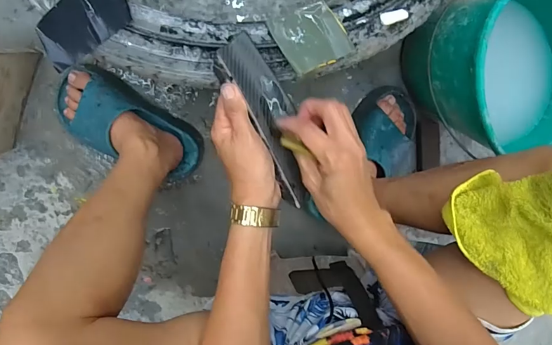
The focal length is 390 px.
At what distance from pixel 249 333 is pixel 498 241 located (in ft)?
0.845

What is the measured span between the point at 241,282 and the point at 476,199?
24.4cm

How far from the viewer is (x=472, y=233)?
341 mm

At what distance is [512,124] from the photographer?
602 millimetres

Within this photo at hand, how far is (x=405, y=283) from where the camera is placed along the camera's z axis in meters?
0.360

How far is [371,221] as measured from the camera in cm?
37.3

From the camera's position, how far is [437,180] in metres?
0.449

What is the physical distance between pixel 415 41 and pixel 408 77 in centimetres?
7.4

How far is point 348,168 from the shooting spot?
0.353 meters

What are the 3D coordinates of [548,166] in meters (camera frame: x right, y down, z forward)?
(0.273, -0.017, 0.324)

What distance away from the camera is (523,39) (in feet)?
1.798

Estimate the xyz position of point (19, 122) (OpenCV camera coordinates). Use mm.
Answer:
(-432, -102, 557)

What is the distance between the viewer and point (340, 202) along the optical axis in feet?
1.204

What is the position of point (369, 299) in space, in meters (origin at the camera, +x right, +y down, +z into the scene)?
(0.115, 0.153, 0.448)

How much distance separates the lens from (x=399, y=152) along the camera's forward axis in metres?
0.646
